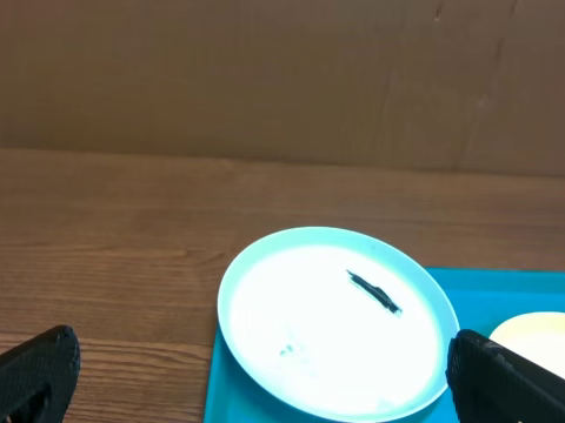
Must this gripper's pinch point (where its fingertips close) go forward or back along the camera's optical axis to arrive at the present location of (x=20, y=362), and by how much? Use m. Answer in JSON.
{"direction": "back", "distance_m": 0.024}

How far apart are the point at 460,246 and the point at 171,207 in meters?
0.345

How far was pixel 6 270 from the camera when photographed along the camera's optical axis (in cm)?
34.7

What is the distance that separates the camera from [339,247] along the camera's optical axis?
367 mm

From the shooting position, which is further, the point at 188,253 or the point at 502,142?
the point at 502,142

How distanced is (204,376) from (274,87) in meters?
0.418

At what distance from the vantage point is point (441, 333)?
0.300 m

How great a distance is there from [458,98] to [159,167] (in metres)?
0.454

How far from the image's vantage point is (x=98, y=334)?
0.294 m

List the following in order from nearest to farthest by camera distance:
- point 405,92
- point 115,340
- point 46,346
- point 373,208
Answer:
point 46,346 → point 115,340 → point 373,208 → point 405,92

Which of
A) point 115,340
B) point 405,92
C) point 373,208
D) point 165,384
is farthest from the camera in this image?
point 405,92

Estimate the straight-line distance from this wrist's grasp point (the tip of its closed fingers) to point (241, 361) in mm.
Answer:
178

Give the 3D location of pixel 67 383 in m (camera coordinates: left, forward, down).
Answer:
(0.051, 0.088, 0.041)

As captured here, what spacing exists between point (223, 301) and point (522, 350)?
0.775 ft

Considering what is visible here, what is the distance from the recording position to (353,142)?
604 mm

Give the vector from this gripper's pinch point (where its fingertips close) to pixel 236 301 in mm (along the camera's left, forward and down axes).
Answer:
(32, 212, 39)

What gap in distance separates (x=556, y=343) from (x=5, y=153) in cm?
73.3

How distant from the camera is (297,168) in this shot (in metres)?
0.598

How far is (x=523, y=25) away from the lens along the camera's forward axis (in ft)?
1.705

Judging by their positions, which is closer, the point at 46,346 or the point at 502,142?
the point at 46,346

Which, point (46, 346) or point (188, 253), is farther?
point (188, 253)

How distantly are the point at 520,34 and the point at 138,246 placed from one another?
56.2 cm

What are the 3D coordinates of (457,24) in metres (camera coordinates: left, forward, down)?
(-0.232, 0.516, -0.250)

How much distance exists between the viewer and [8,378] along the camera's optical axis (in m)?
0.068

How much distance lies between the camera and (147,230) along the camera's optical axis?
42.2 cm

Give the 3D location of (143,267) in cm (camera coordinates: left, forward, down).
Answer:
(13.7, 36.7, 5.5)

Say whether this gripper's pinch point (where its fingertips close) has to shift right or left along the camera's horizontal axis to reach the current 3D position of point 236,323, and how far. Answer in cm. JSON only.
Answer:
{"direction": "left", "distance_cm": 3.0}
